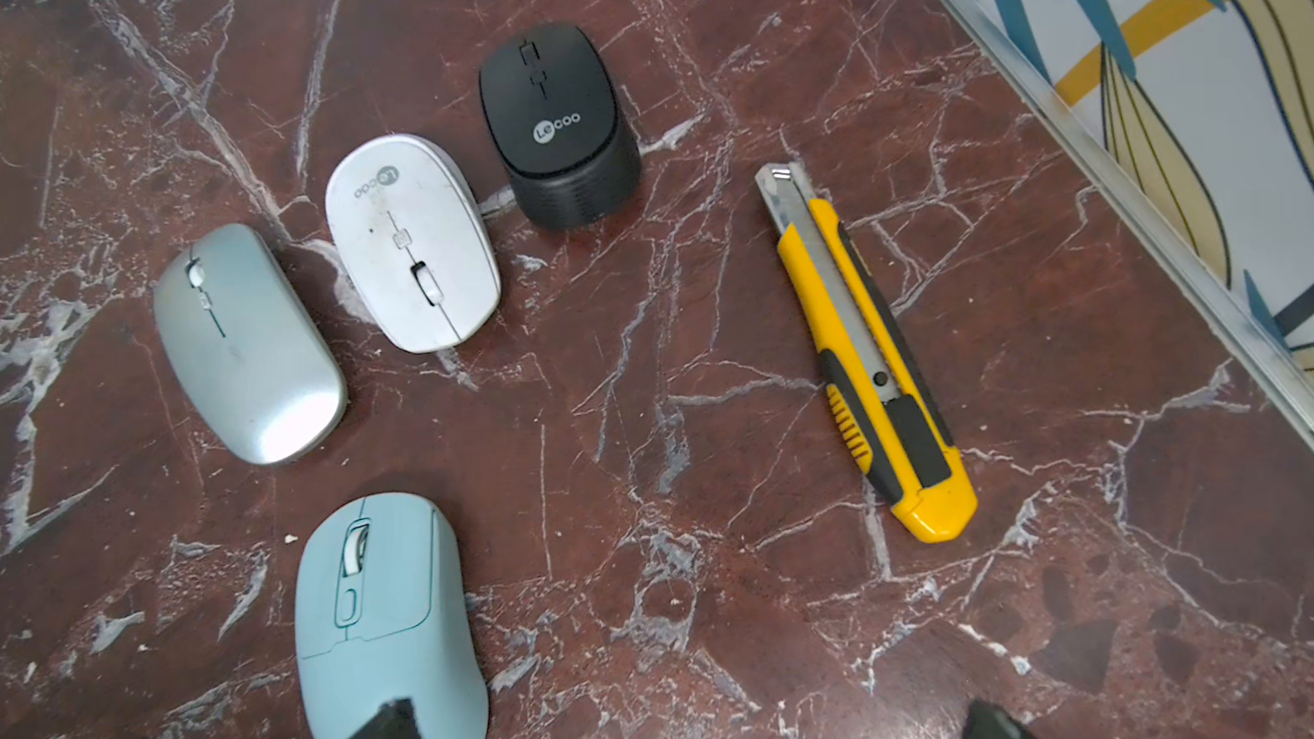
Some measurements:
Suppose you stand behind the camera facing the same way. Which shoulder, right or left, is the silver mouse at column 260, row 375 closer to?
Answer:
left
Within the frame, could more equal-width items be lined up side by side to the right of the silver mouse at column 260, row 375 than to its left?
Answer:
yes
